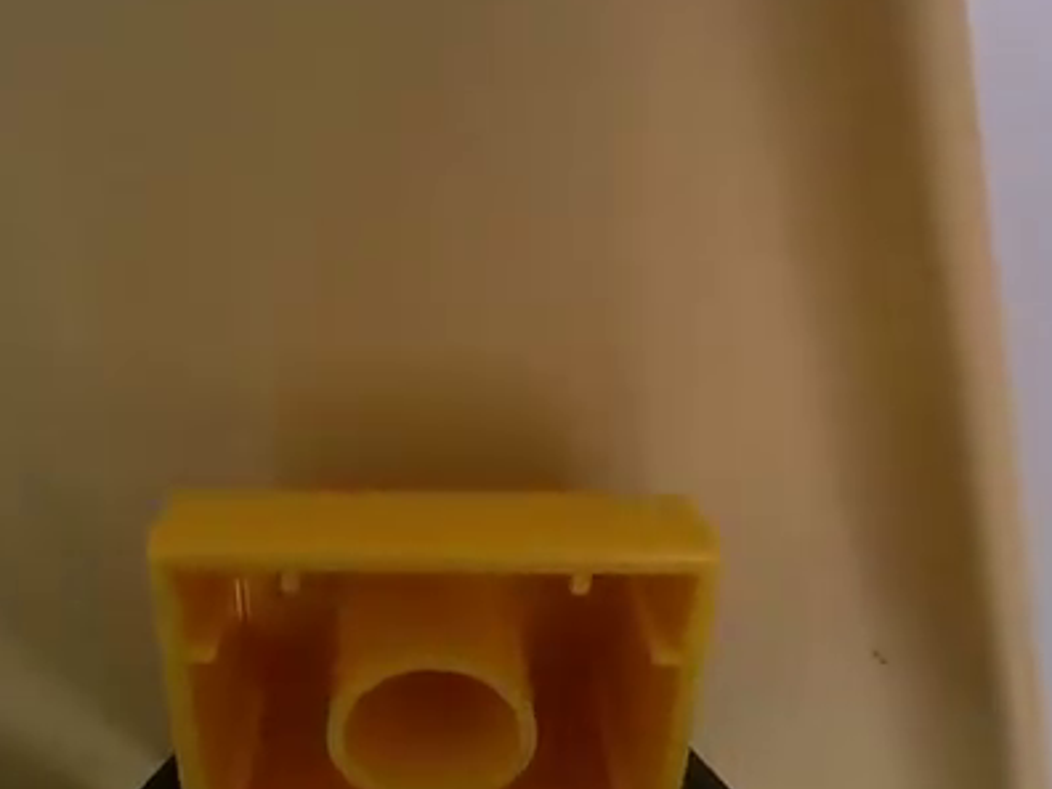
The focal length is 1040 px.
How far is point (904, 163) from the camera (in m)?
0.071
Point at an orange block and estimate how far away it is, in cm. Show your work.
Position in the image: (434, 692)
Edges: (179, 759), (684, 759)
Apparent span = 684 − 179 = 505 px
True span ≈ 3.1 cm
Depth = focal length × true span / apparent span = 1040 × 3.1 / 505 = 6.4 cm
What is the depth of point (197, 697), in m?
0.062
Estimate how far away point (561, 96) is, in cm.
6.9
